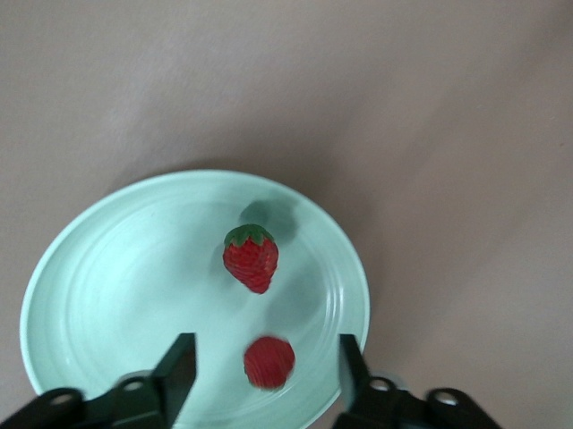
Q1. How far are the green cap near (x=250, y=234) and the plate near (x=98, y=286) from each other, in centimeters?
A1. About 9.6 centimeters, straight-line.

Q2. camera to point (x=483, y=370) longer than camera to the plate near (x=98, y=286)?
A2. Yes.

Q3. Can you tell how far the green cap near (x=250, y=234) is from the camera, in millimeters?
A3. I'd estimate 188 millimeters.

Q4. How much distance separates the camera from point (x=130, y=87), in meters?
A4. It's 0.185 meters away.

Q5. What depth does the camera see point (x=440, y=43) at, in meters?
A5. About 0.212 meters from the camera.

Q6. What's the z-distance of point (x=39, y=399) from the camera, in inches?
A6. I'd estimate 4.1 inches.

